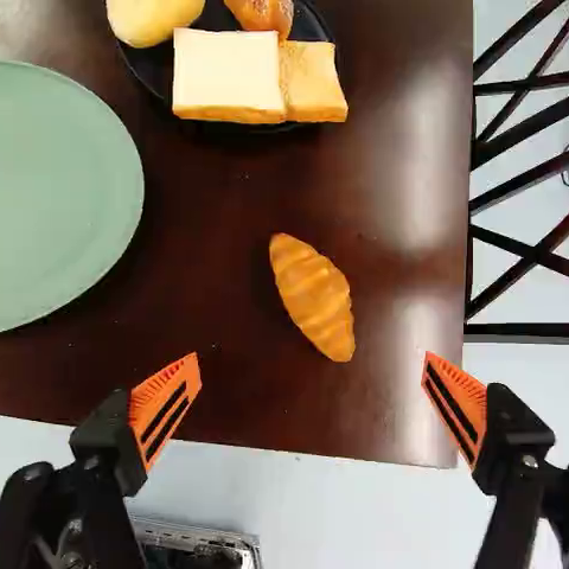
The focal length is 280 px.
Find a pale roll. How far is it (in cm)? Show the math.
Pixel: (153, 17)
Edge pixels: (109, 24), (190, 24)
Apparent size = 190 − 109 = 81 px
Actual size ≈ 8.0 cm
Depth = focal length × actual size ÷ apparent size = 280 × 8.0 ÷ 81 = 27.7 cm
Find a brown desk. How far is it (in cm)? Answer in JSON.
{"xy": [213, 272], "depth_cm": 28.3}
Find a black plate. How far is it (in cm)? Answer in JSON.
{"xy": [146, 74], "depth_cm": 29.3}
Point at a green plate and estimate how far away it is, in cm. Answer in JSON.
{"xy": [13, 202], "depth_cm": 23.6}
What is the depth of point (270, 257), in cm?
28.5
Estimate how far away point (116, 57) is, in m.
0.296
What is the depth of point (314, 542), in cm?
89.0
